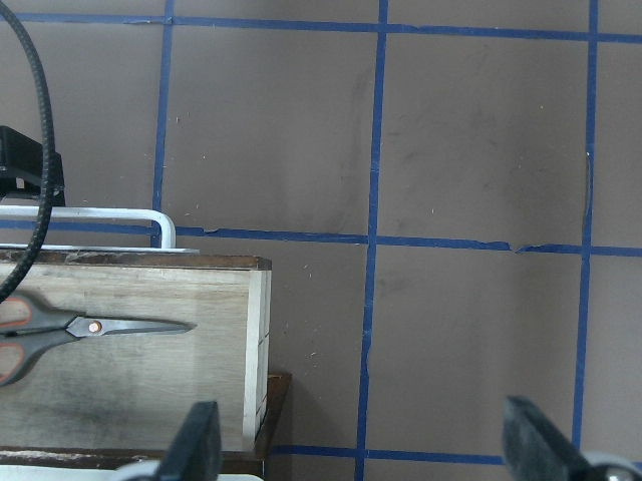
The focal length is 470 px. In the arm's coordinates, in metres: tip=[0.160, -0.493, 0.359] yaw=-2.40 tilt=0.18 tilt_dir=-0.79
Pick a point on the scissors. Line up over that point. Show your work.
Scissors: at (34, 328)
Going straight down, the gripper lands at: (340, 317)
Gap right in the picture ~ -0.230 m
Gap up in the picture ~ 0.011 m, ignoring height (the point only appears below the landing spot because of the viewpoint)
Picture right, in the arm's axes = (cos(yaw), sin(yaw)) = (cos(-2.40), sin(-2.40)) = (-0.737, -0.675)
Picture up, in the arm's axes = (-sin(yaw), cos(yaw)) = (0.675, -0.737)
Move = gap right * picture right + gap up * picture up = -0.230 * (-0.737, -0.675) + 0.011 * (0.675, -0.737) = (0.177, 0.147) m
New position = tip + move = (0.160, -0.493) + (0.177, 0.147) = (0.337, -0.346) m
Length of the move = sqrt(0.177**2 + 0.147**2) = 0.230 m
Lined up to begin with (within 0.02 m)? 0.230 >= 0.02, so no
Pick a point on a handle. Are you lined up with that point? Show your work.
Handle: at (21, 351)
Going straight down, the gripper lands at: (340, 317)
Gap right in the picture ~ -0.242 m
Gap up in the picture ~ -0.006 m
Picture right, in the arm's axes = (cos(yaw), sin(yaw)) = (cos(-2.40), sin(-2.40)) = (-0.737, -0.675)
Picture up, in the arm's axes = (-sin(yaw), cos(yaw)) = (0.675, -0.737)
Move = gap right * picture right + gap up * picture up = -0.242 * (-0.737, -0.675) + (-0.006) * (0.675, -0.737) = (0.174, 0.168) m
New position = tip + move = (0.160, -0.493) + (0.174, 0.168) = (0.334, -0.325) m
Length of the move = sqrt(0.174**2 + 0.168**2) = 0.242 m
Lined up (within 0.02 m)? 0.242 >= 0.02, so no
